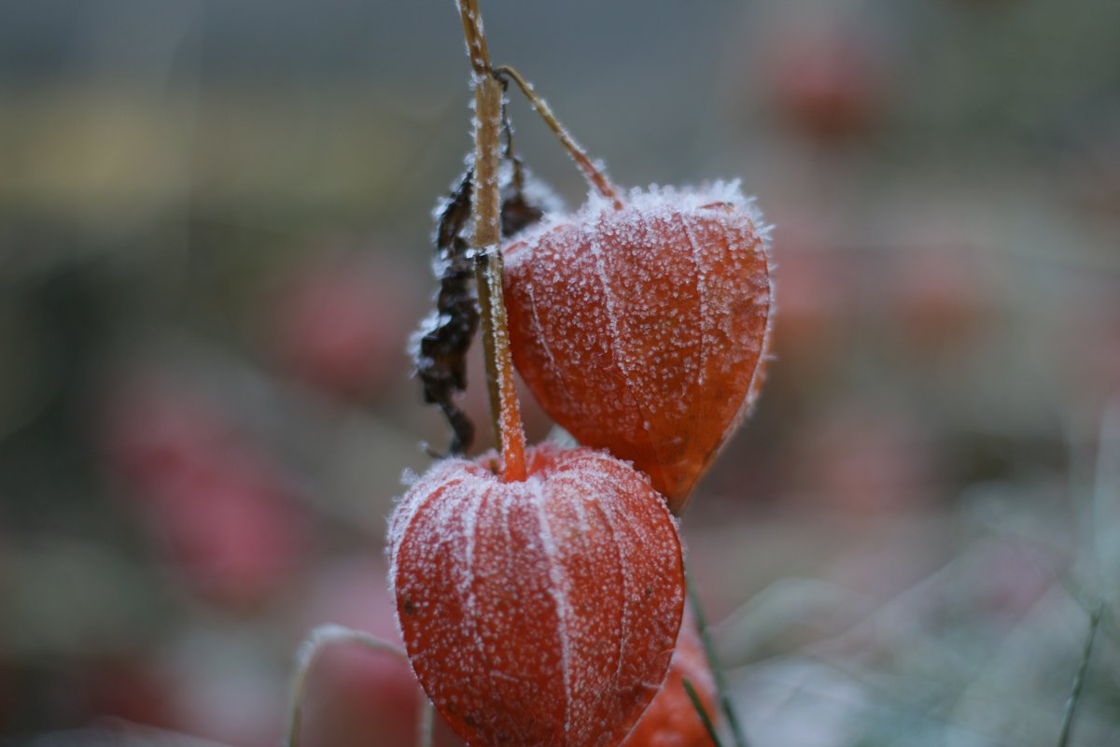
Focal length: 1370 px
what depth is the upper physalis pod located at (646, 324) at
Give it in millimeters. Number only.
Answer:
204
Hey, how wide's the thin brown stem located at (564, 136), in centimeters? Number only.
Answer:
0.2
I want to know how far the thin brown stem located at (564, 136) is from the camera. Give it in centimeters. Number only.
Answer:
21.3
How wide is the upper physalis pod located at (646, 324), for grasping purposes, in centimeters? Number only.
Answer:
4.0
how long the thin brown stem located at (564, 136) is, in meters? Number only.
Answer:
0.029
